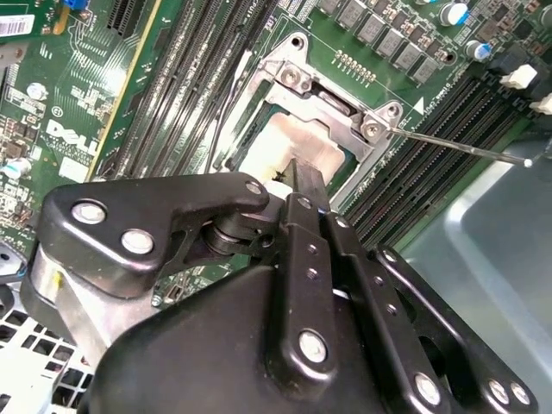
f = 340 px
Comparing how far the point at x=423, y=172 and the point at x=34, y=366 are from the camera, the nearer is the point at x=423, y=172.
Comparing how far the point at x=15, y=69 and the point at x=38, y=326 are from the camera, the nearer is the point at x=15, y=69.
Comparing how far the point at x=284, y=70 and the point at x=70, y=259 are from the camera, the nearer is the point at x=70, y=259.
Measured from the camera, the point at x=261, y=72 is 155 millimetres away.
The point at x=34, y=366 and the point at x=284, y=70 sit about 246 millimetres from each other.
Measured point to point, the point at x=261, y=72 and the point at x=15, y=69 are 113 millimetres apart.
